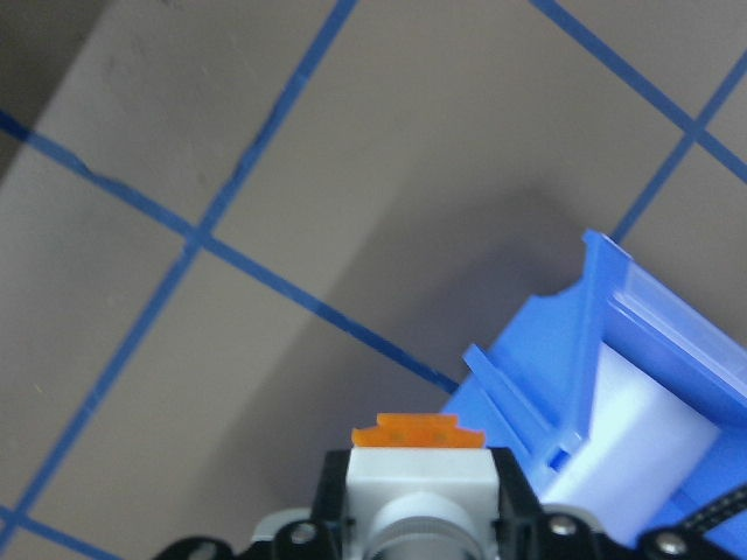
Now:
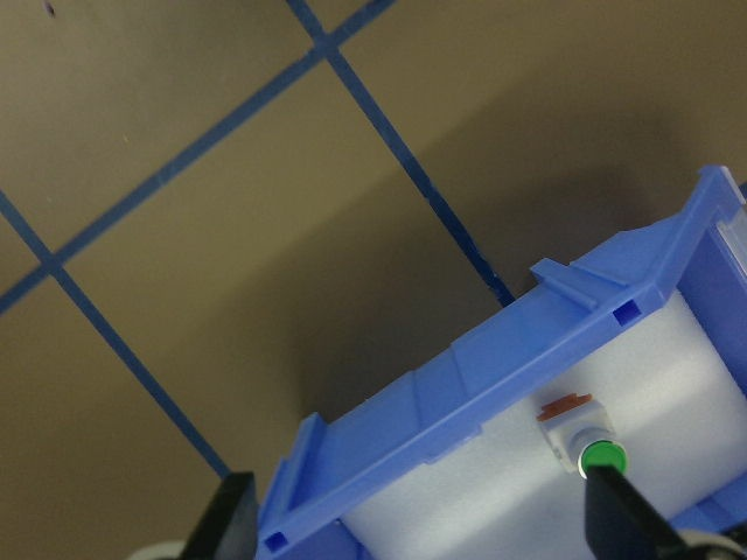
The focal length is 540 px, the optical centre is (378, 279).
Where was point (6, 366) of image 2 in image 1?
out of view
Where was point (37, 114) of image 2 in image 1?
out of view
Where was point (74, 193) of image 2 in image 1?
out of view
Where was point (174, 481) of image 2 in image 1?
out of view
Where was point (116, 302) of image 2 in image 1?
out of view
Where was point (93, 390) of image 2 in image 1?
out of view
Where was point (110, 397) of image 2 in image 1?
out of view
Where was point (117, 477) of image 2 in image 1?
out of view
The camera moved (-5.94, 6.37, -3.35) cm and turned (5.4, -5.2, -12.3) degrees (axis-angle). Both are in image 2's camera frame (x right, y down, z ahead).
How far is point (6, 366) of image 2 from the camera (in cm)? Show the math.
In image 1: out of view, so can't triangulate
Estimated depth ≈ 35.7 cm
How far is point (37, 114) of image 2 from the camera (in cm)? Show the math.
In image 1: out of view, so can't triangulate
Estimated depth ≈ 33.5 cm
